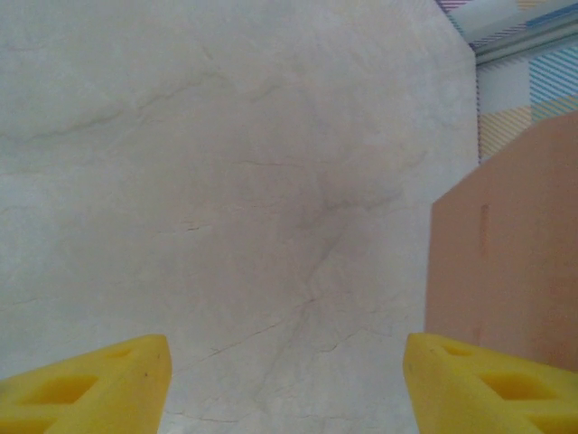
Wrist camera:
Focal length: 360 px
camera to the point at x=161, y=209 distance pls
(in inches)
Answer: The point at x=161, y=209 is at a depth of 8.0 in.
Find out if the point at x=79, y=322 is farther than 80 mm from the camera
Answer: Yep
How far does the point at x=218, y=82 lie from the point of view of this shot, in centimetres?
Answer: The estimated depth of the point at x=218, y=82 from the camera is 23.6 cm.
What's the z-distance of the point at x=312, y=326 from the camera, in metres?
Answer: From where the picture was taken, the point at x=312, y=326 is about 0.292 m away.
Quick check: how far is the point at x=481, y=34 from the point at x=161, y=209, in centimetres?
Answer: The direct distance between the point at x=481, y=34 and the point at x=161, y=209 works out to 72.0 cm.
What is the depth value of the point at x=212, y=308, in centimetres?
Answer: Along the camera's viewing axis, the point at x=212, y=308 is 22.4 cm out.
